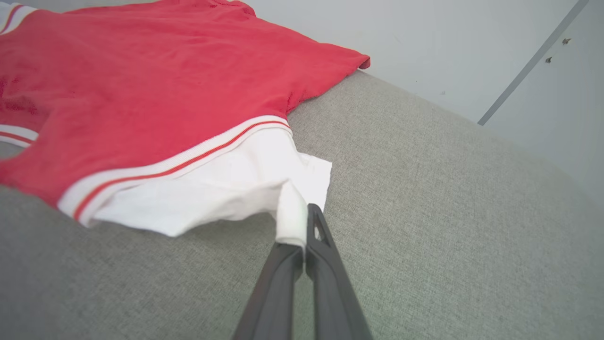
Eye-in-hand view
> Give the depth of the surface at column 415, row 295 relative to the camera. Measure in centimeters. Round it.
15 centimeters
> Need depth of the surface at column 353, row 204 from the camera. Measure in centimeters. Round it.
19 centimeters
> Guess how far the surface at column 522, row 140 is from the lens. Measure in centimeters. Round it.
55 centimeters
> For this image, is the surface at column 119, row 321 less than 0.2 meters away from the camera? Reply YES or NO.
YES
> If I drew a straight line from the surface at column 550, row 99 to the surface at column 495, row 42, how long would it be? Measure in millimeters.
196 millimeters
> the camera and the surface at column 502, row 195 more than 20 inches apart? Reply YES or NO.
NO
